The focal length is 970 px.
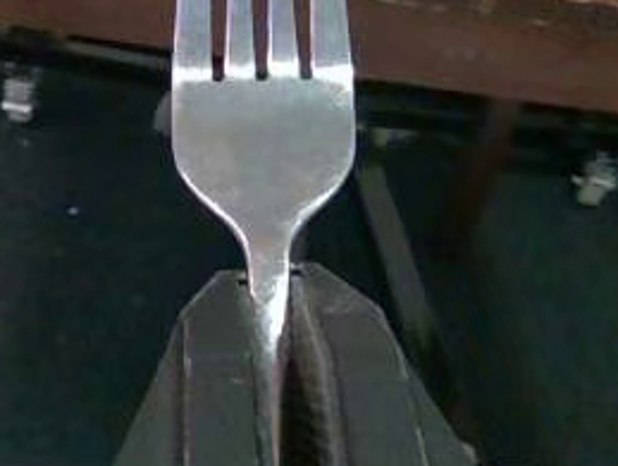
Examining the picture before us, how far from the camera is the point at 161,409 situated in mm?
80

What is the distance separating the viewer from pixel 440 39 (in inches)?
19.86

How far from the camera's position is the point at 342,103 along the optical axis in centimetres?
12.2

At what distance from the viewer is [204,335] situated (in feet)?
0.281

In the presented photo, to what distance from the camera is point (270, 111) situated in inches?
4.67

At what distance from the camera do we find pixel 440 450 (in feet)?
0.268

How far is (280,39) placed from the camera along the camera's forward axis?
0.418 feet

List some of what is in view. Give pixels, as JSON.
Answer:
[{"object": "fork", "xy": [266, 70]}]
